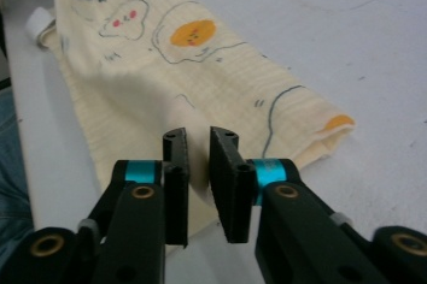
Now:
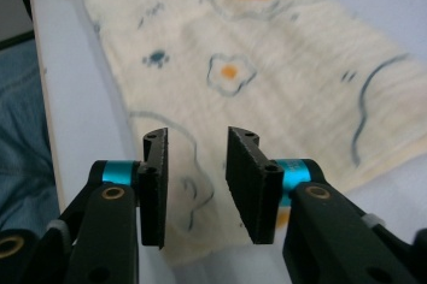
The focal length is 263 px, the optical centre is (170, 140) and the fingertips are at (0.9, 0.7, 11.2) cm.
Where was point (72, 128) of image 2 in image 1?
[45, 168]
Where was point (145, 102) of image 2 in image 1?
[105, 141]
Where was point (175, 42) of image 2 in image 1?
[130, 87]
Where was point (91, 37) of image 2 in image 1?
[60, 86]
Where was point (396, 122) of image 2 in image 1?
[290, 136]
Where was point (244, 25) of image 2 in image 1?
[183, 69]
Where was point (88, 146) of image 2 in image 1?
[58, 183]
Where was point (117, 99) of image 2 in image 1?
[81, 140]
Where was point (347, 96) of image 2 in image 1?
[260, 119]
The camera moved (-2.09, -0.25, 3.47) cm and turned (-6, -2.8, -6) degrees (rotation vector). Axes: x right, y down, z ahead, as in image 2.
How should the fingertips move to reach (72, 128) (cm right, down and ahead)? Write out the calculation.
Match in image 1: (45, 168)
Lens distortion: small, but there's too little parallax to triangulate reliably
Depth by eye ~ 15.7 cm
Right of the camera = (x - centre x) * depth / focal length = (72 - 170) * 15.7 / 263 = -5.9 cm
Down from the camera = (y - centre y) * depth / focal length = (128 - 140) * 15.7 / 263 = -0.7 cm
Offset = (right, down, depth) - fingertips = (-5.9, -0.7, 15.7) - (0.9, 0.7, 11.2) = (-6.8, -1.4, 4.5) cm
Would the fingertips close on that exact spot? no
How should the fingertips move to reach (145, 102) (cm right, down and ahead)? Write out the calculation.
Match in image 1: (105, 141)
Lens distortion: small
Without the rotation = (105, 141) rotated by (6, 2.8, 6) degrees = (120, 107)
Shift in x = 120 - 145 = -25 px
Pixels from centre = 120 - 170 = -50 px
Depth = (focal length * move right - pixels from centre * move ahead) / shift = (263 * (-2.09) - (-50) * 3.47) / (-25) = (-549.67 - (-173.5)) / (-25) = -376.17 / (-25) = 15.0 cm
Right of the camera = (x - centre x) * depth / focal length = (145 - 170) * 15.0 / 263 = -1.4 cm
Down from the camera = (y - centre y) * depth / focal length = (102 - 140) * 15.0 / 263 = -2.2 cm
Offset = (right, down, depth) - fingertips = (-1.4, -2.2, 15.0) - (0.9, 0.7, 11.2) = (-2.3, -2.9, 3.8) cm
Would the fingertips close on that exact spot? no
